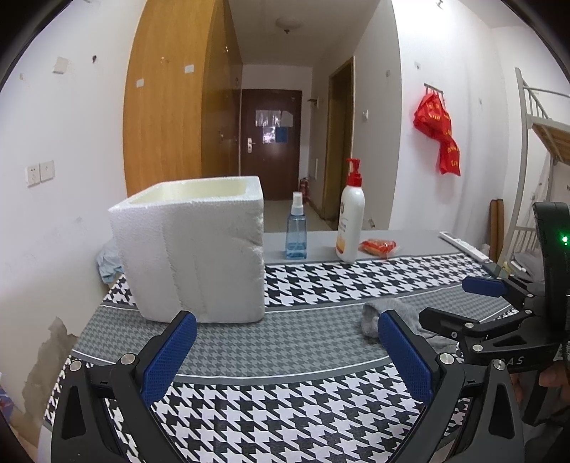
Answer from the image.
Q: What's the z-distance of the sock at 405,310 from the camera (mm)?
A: 255
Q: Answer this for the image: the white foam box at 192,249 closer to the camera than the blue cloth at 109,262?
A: yes
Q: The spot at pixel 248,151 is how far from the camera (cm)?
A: 348.8
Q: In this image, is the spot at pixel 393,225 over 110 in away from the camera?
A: no
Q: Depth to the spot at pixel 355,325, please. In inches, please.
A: 10.6
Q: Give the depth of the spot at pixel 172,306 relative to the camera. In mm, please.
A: 241
